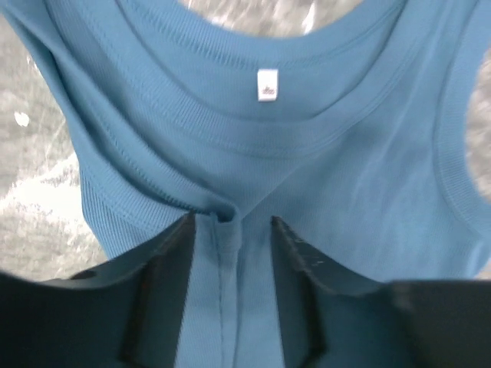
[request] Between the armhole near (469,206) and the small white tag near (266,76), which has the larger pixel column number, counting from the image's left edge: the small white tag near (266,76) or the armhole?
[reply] the armhole
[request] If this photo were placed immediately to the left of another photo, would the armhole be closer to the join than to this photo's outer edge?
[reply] yes
